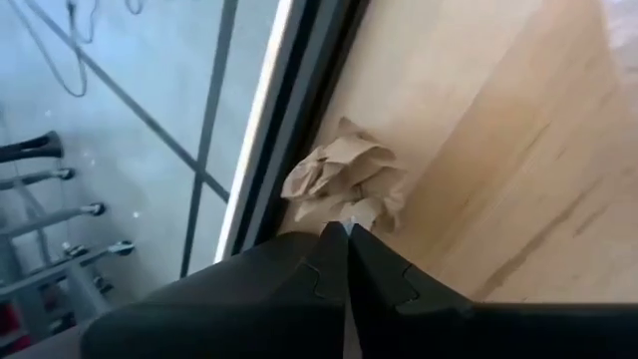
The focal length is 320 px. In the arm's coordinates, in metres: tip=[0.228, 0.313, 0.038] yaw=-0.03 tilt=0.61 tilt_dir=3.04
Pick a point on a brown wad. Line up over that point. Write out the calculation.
Brown wad: at (343, 179)
Spot straight below the gripper: (386, 212)
Offset right in the image ≈ -0.015 m
Offset up in the image ≈ 0.014 m
Image right, in the arm's axes = (cos(yaw), sin(yaw)) = (cos(-0.03), sin(-0.03)) = (1.000, -0.030)
Image up, in the arm's axes = (-sin(yaw), cos(yaw)) = (0.030, 1.000)
Move = offset right × image right + offset up × image up = -0.015 × (1.000, -0.030) + 0.014 × (0.030, 1.000) = (-0.015, 0.014) m
Goal = tip + move = (0.228, 0.313) + (-0.015, 0.014) = (0.213, 0.327) m
Distance to move = √((-0.015)² + 0.014²) = 0.021 m
Lined up to begin with (within 0.02 m)? 0.021 ≥ 0.02, so no
